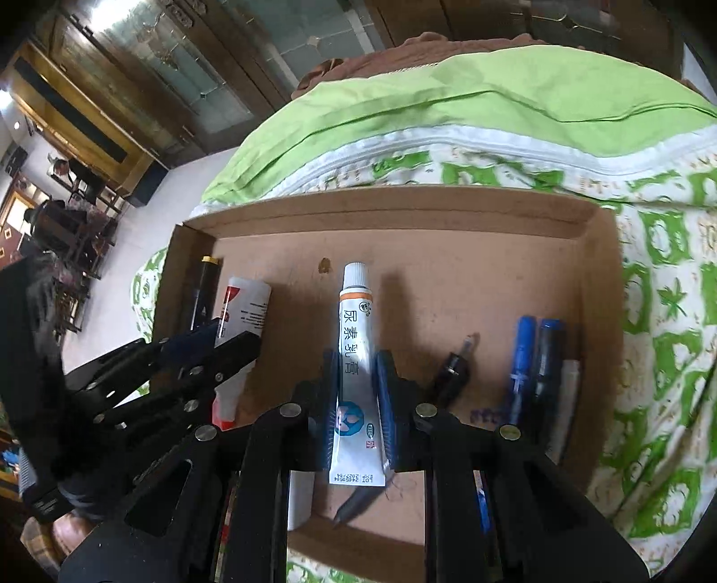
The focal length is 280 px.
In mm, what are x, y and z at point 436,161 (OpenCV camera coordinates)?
(54, -89, 166)

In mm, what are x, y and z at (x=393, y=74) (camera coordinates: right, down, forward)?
(31, -183, 176)

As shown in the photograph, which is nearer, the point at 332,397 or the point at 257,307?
the point at 332,397

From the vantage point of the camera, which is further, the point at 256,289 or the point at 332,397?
the point at 256,289

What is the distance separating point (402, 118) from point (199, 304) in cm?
21.0

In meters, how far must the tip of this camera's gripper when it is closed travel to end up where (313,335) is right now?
0.045

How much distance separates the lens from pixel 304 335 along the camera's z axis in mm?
166

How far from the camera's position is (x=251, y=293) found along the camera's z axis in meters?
0.165

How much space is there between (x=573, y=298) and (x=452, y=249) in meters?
0.073

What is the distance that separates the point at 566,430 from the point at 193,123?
6.523ft

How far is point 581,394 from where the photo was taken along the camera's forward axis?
91 mm

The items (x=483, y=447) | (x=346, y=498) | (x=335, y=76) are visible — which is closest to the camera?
(x=483, y=447)

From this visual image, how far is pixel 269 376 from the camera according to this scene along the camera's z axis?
170 millimetres

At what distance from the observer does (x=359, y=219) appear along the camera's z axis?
0.516ft

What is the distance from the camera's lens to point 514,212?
0.115m

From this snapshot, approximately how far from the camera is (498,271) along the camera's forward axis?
0.428 feet

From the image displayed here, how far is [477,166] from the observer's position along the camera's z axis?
0.150m

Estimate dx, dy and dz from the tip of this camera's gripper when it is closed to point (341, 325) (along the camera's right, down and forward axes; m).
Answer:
(-0.007, -0.023, -0.010)

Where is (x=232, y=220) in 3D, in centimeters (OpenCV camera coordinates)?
(-9.3, -5.5, 18.9)

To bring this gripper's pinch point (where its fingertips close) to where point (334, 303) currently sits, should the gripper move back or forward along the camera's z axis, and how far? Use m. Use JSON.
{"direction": "forward", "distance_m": 0.034}

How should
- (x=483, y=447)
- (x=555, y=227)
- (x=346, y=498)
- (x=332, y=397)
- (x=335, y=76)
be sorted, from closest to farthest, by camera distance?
1. (x=483, y=447)
2. (x=332, y=397)
3. (x=555, y=227)
4. (x=346, y=498)
5. (x=335, y=76)

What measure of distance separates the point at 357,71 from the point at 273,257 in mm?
336

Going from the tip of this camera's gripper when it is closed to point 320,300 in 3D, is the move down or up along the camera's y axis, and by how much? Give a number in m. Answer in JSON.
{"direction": "up", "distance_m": 0.032}

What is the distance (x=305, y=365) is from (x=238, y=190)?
0.179 m

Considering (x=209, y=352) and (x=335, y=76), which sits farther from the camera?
(x=335, y=76)

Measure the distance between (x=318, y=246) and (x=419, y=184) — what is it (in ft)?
0.263

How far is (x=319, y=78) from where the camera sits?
36.4cm
